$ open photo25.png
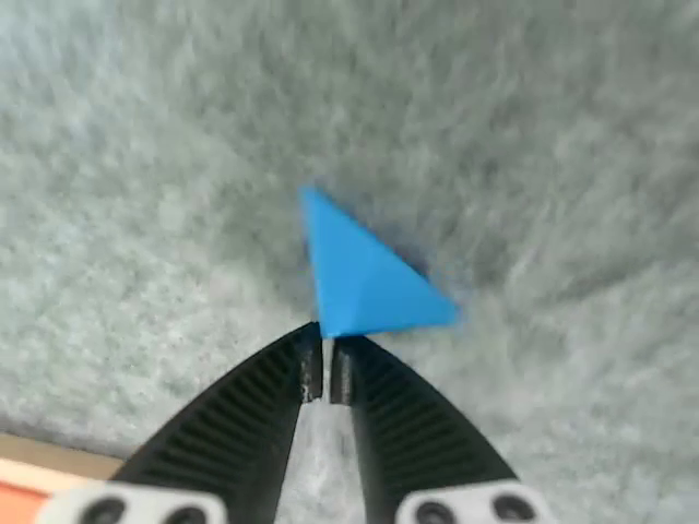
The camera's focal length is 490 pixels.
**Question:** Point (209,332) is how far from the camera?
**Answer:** 13.3 cm

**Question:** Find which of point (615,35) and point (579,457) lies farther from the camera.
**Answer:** Point (579,457)

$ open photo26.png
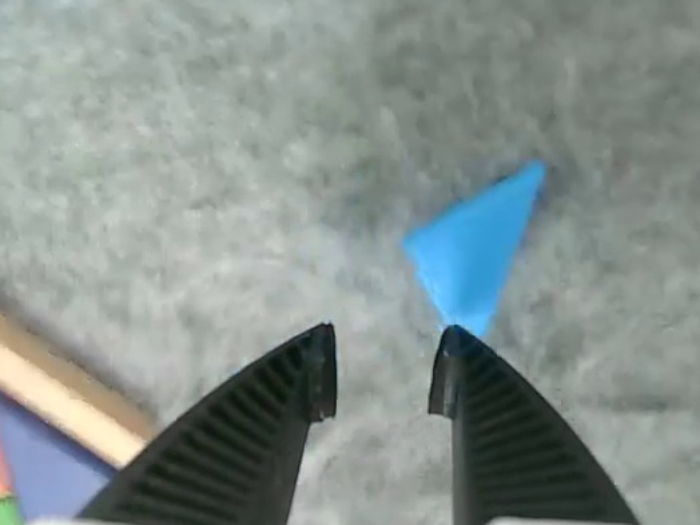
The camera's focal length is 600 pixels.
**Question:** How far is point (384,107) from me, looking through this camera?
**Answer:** 13.5 cm

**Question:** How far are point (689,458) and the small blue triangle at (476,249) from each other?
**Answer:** 7.8 cm

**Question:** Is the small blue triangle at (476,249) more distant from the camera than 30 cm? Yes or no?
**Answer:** No

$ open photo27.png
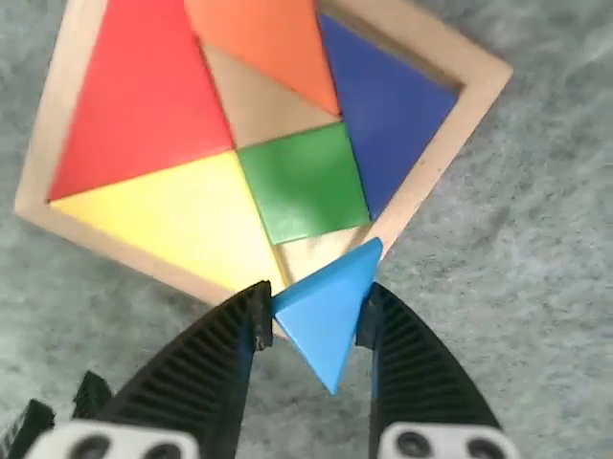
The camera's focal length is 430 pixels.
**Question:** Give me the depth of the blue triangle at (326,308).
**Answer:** 11.5 cm

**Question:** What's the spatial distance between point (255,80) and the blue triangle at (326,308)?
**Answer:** 7.3 cm

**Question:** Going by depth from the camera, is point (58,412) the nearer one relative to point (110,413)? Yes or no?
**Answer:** No

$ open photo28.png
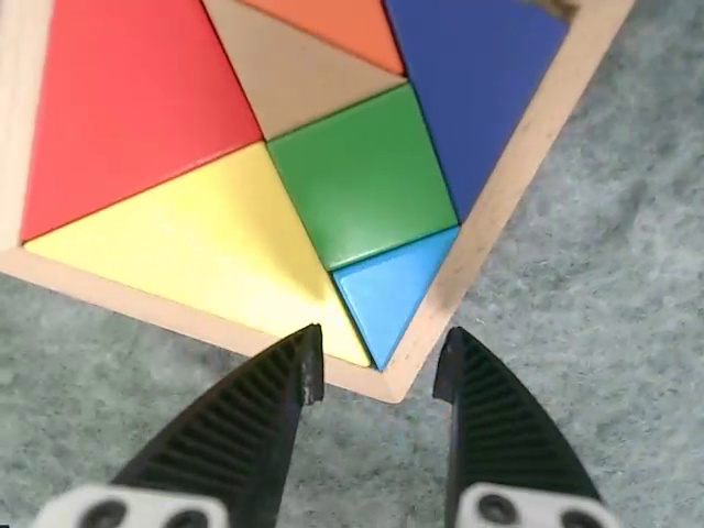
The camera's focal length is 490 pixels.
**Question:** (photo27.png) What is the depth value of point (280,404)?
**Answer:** 20.4 cm

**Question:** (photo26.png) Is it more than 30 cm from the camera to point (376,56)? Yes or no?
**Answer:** No

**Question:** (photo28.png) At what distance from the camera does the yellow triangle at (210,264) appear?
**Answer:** 13.2 cm

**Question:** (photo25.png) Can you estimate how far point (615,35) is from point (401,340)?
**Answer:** 8.0 cm

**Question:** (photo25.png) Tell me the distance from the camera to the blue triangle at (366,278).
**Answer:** 11.3 cm

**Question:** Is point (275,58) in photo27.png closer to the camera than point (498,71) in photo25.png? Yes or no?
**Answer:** No

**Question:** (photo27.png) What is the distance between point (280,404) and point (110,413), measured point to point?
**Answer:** 13.7 cm

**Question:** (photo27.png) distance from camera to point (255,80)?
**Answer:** 13.3 cm

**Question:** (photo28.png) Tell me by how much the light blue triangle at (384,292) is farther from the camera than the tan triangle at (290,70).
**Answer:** 2.5 cm

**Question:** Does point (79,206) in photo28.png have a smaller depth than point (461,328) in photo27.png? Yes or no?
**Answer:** Yes

